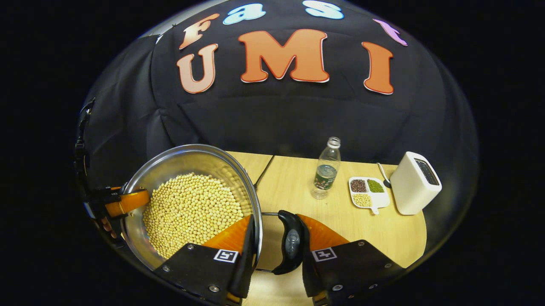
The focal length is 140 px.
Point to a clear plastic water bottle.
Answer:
(327,167)

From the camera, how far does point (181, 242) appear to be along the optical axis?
0.153 m

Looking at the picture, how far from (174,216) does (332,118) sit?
0.632 m

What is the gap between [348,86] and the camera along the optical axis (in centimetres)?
39.7

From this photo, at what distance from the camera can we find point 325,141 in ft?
1.990

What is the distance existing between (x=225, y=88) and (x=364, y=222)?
2.584ft

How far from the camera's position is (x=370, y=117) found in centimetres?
46.1

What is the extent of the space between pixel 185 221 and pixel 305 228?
0.610ft

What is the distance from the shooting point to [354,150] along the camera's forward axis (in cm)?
59.8

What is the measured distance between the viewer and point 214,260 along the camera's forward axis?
6.1 centimetres

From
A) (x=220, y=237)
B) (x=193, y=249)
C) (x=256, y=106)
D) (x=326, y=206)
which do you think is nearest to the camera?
(x=193, y=249)

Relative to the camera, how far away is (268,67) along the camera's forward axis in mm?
413

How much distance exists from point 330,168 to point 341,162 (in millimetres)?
291

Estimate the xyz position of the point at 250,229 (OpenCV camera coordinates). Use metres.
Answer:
(-0.017, 0.062, 0.110)

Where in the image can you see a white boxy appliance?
[415,182]

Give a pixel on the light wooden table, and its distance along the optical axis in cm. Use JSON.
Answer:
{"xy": [298, 178], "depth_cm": 52.8}

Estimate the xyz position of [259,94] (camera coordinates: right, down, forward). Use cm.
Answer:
(-4.7, -34.1, 51.2)

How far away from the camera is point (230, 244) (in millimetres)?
86

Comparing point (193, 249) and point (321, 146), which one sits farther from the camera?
point (321, 146)
